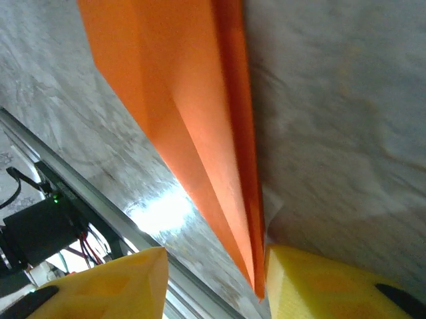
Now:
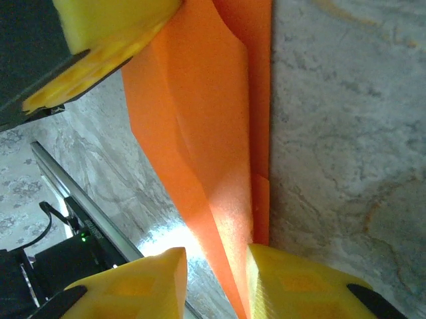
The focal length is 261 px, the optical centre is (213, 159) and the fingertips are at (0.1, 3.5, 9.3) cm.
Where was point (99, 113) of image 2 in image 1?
[51, 43]
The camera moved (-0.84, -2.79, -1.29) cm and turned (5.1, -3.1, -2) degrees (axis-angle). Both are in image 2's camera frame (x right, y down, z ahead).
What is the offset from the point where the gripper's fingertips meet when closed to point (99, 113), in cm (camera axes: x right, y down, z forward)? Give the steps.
Same point in image 1: (51, 43)
Lens distortion: small
With the camera's turn undone = (51, 43) rotated by (-5.1, 3.1, 2) degrees = (79, 68)
Disparity in y = 68 - 113 = -45 px
Pixels from centre = 68 - 159 = -91 px
Depth = (focal length * move down - pixels from centre * move ahead) / disparity = (261 * (-2.79) - (-91) * (-1.29)) / (-45) = (-728.19 - 117.39) / (-45) = -845.58 / (-45) = 18.8 cm
Right of the camera = (x - centre x) * depth / focal length = (99 - 213) * 18.8 / 261 = -8.2 cm
Down from the camera = (y - centre y) * depth / focal length = (113 - 159) * 18.8 / 261 = -3.3 cm
Offset = (right, down, depth) - fingertips = (-8.2, -3.3, 18.8) - (0.1, 3.5, 9.3) = (-8.3, -6.8, 9.5) cm
If I closed now, would that point be between the fingertips? no
